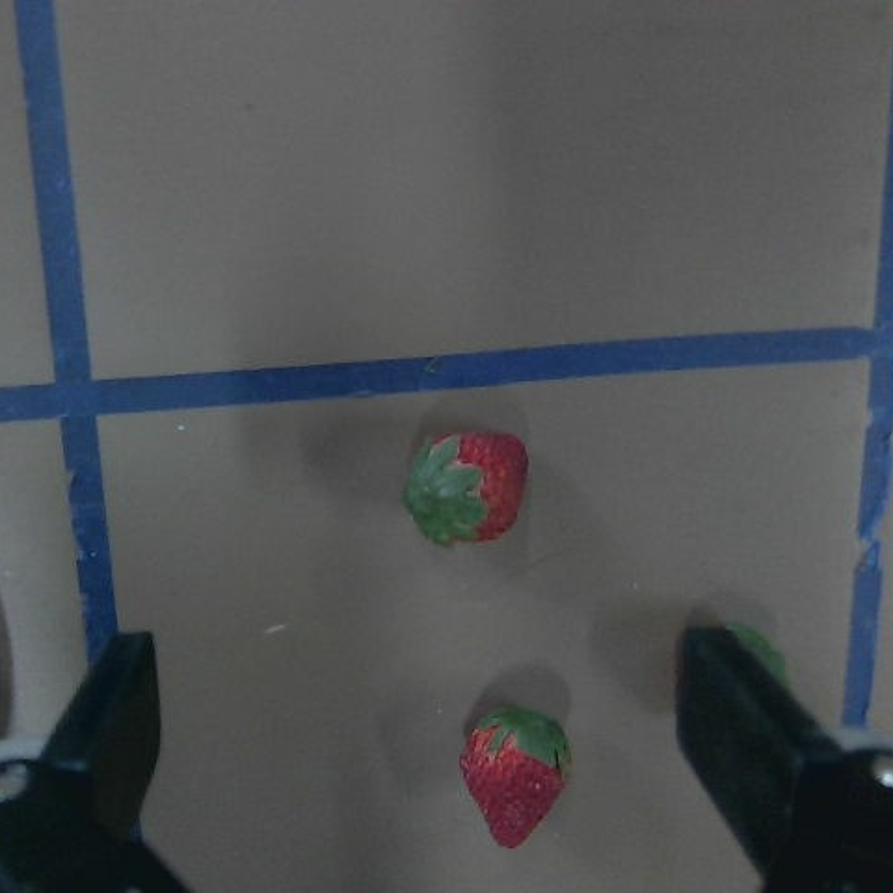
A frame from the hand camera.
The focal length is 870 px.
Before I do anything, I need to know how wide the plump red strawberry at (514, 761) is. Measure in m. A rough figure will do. I'd put it at 0.03 meters.
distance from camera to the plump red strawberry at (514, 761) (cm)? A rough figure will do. 25 centimeters or so.
